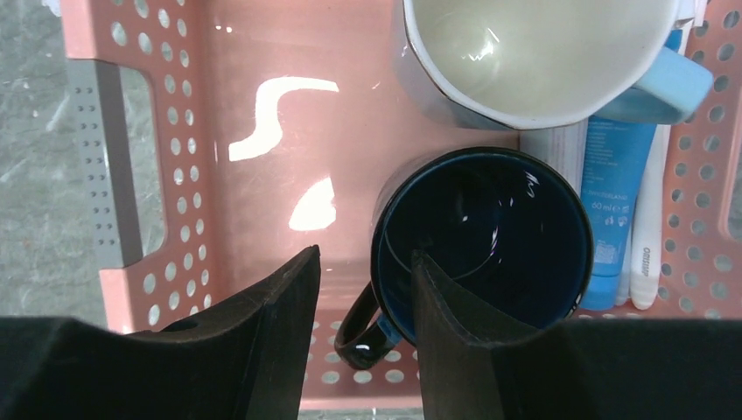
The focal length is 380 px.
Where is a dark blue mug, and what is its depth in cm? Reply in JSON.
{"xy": [486, 209], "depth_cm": 21.6}
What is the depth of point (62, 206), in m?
0.228
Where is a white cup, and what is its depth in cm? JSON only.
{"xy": [521, 65], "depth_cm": 19.1}
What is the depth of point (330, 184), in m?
0.227
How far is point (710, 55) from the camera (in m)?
0.191
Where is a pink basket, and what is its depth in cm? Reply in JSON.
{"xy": [276, 175], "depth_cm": 22.6}
